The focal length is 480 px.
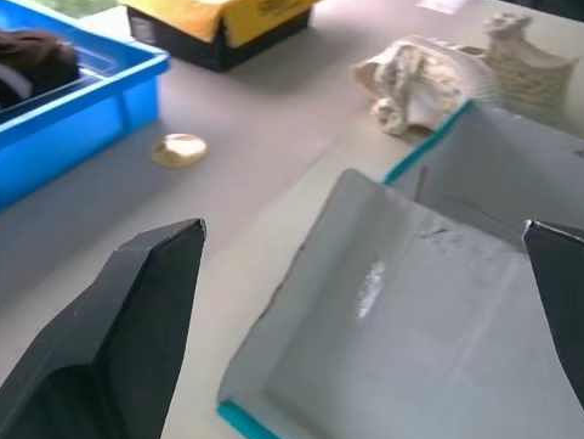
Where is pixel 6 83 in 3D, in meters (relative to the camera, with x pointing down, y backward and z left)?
(-0.110, -0.399, 0.229)

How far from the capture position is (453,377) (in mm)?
213

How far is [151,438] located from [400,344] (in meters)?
0.169

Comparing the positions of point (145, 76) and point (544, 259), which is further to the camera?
point (145, 76)

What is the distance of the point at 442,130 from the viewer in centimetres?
29.3

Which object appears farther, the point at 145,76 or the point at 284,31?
the point at 284,31

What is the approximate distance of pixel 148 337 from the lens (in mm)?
74

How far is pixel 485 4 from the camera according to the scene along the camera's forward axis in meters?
0.764

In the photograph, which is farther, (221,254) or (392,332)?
(221,254)

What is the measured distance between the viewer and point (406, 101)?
0.431 m

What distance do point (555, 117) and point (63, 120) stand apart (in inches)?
18.46

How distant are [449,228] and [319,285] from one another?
0.069m

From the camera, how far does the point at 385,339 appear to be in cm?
23.0

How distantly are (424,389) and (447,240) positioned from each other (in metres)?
0.070

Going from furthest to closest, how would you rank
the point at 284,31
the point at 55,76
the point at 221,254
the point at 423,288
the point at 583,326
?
the point at 284,31
the point at 55,76
the point at 221,254
the point at 423,288
the point at 583,326

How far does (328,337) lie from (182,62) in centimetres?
41.6

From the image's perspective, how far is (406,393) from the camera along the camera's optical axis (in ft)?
0.727

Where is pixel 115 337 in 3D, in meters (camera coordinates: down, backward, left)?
(0.015, -0.065, 0.023)

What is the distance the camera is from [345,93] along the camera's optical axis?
51.3cm

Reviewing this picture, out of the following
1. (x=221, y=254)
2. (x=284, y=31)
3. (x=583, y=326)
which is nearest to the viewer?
(x=583, y=326)

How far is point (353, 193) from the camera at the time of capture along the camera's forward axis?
0.230m

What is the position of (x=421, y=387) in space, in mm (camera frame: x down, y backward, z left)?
(78, -219, -60)

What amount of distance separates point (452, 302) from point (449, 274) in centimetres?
1.3
